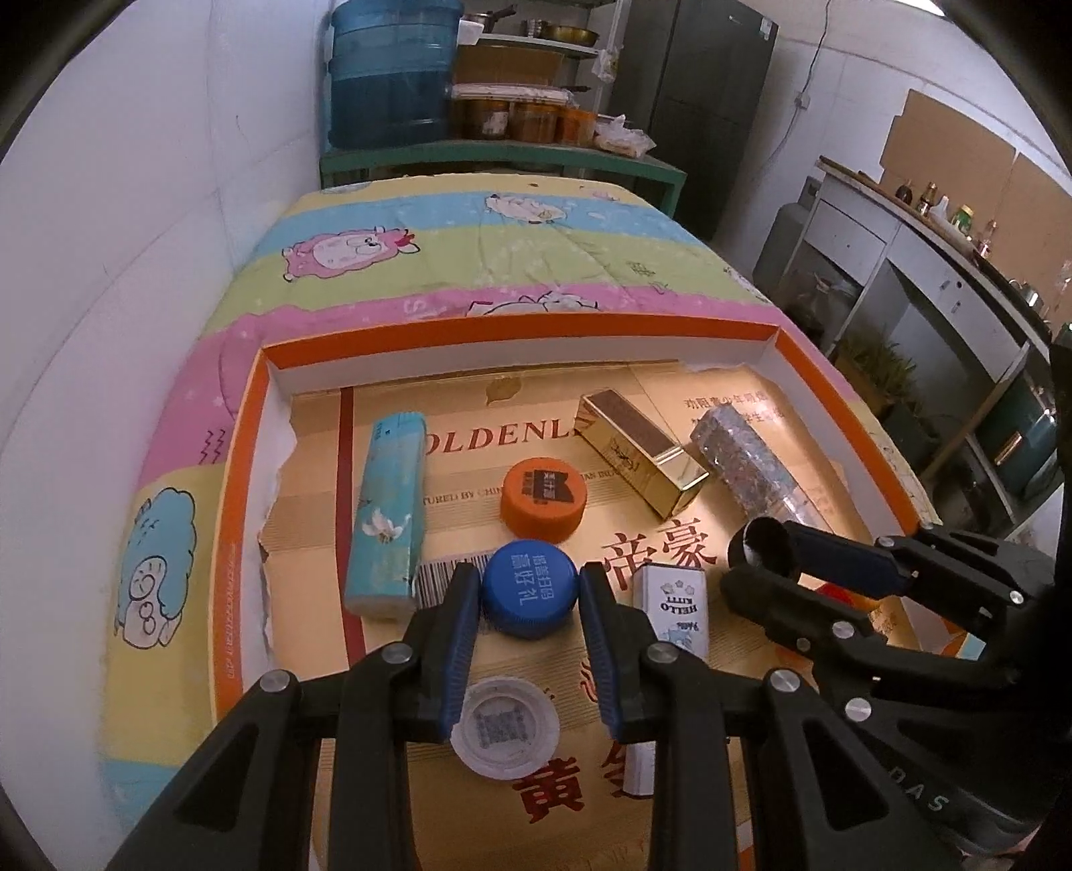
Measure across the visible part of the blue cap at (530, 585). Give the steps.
True size ≈ 3.1 cm
Edge pixels: (530, 539), (530, 640)
Size in the image = 640 - 539 = 101 px
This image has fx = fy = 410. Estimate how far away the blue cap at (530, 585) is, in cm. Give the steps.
Distance from the camera = focal length · true size / size in the image = 410 · 3.1 / 101 = 12.6 cm
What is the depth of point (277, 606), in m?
0.111
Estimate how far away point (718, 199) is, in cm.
166.1
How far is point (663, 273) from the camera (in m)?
0.320
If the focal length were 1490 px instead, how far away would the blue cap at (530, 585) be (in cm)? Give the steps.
Distance from the camera = focal length · true size / size in the image = 1490 · 3.1 / 101 = 45.7 cm
